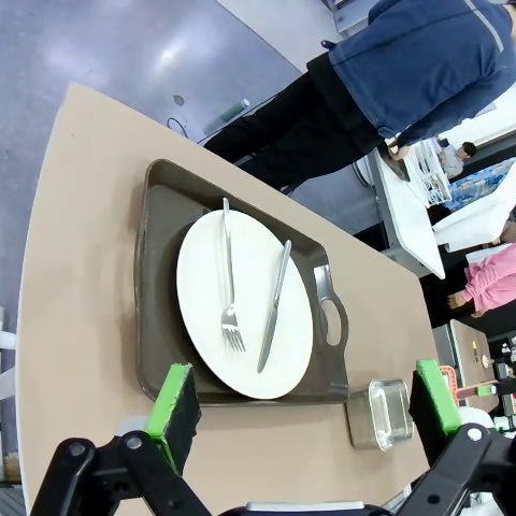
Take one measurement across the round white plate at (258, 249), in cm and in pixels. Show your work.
Actual size: about 24.9 cm
Opposite edges: (208, 214), (281, 396)
Size in pixels = sqrt((281 - 208)^2 + (396 - 214)^2) = 196 px
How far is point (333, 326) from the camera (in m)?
0.696
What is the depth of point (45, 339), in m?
0.285
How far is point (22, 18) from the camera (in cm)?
123.0
